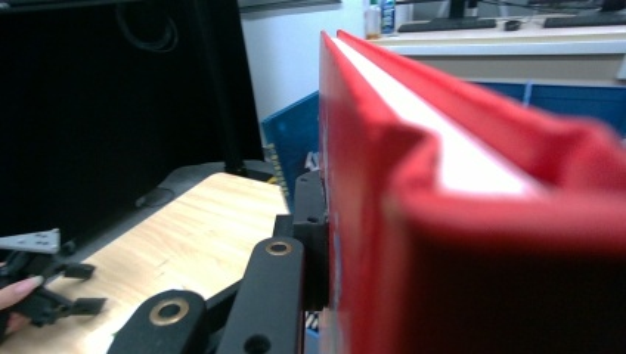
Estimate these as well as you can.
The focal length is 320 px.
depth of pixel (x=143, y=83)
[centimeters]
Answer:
158
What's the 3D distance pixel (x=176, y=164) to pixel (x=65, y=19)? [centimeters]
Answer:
88
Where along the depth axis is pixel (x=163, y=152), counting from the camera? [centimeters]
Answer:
180
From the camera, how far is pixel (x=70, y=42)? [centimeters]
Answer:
125
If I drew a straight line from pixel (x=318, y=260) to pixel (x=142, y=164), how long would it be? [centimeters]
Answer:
186
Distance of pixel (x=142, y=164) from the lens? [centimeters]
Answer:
171
